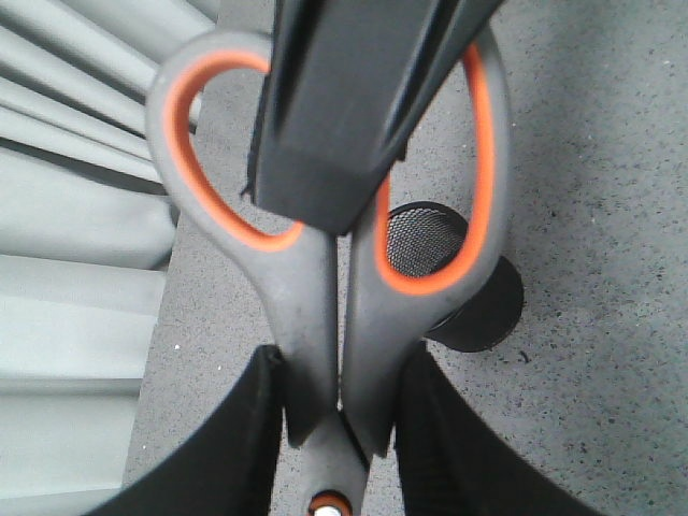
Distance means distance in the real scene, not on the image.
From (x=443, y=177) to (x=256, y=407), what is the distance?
393mm

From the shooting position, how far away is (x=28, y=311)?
506 mm

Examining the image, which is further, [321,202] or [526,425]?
[526,425]

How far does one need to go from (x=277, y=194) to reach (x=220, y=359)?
47.7cm

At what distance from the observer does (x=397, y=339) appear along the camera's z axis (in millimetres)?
108

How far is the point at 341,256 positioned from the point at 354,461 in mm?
269

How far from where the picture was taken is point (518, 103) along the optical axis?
43.5 cm

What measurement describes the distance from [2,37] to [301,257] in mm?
576

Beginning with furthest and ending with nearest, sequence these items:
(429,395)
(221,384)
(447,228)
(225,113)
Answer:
(225,113), (221,384), (447,228), (429,395)

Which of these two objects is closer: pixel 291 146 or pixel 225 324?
pixel 291 146

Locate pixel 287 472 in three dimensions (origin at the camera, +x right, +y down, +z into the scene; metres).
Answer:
(-0.050, 0.206, 0.466)

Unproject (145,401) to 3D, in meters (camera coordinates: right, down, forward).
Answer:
(-0.221, 0.183, 0.591)

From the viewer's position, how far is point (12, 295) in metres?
0.494

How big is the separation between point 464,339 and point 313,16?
333mm

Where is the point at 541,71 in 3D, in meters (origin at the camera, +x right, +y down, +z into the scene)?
(0.159, -0.134, 0.432)

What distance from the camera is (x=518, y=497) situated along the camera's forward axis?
0.212 ft

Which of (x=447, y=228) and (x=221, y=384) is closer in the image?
(x=447, y=228)

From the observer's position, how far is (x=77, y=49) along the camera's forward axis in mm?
611

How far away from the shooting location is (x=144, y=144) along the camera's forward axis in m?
0.658

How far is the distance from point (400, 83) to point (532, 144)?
35.9 centimetres

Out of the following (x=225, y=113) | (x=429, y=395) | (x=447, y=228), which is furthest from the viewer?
(x=225, y=113)

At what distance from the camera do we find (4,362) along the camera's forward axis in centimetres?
49.6

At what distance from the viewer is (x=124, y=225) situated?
0.645 metres
